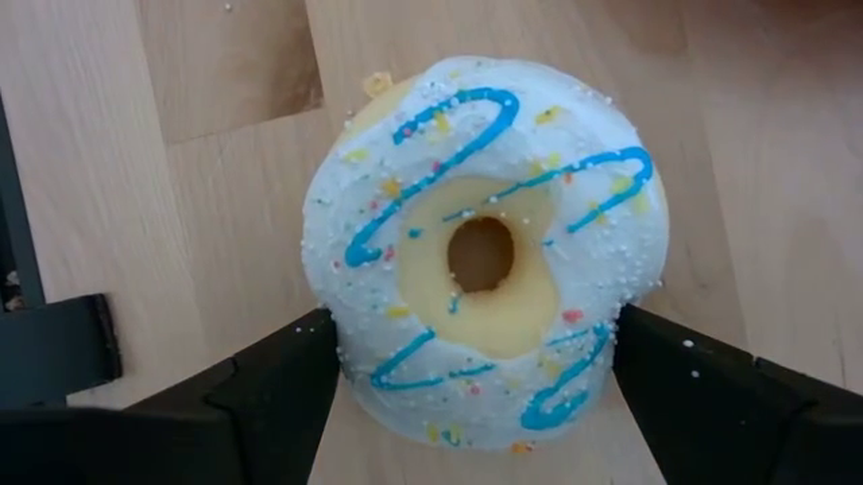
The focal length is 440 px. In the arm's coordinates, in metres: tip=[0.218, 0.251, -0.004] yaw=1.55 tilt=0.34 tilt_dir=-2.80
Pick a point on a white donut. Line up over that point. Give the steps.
White donut: pixel (492, 147)
Going straight down, the gripper lands at: (475, 318)
Error right in the image ≈ 0.003 m
Error up in the image ≈ 0.039 m
Image right, in the arm's axes = (cos(yaw), sin(yaw)) = (cos(1.55), sin(1.55)) = (0.021, 1.000)
Image up, in the arm's axes = (-sin(yaw), cos(yaw)) = (-1.000, 0.021)
Move = error right × image right + error up × image up = 0.003 × (0.021, 1.000) + 0.039 × (-1.000, 0.021) = (-0.039, 0.004) m
Goal = tip + move = (0.218, 0.251) + (-0.039, 0.004) = (0.179, 0.255) m
Distance to move = √((-0.039)² + 0.004²) = 0.039 m
Lined up before moving (within 0.02 m)? 0.039 ≥ 0.02, so no
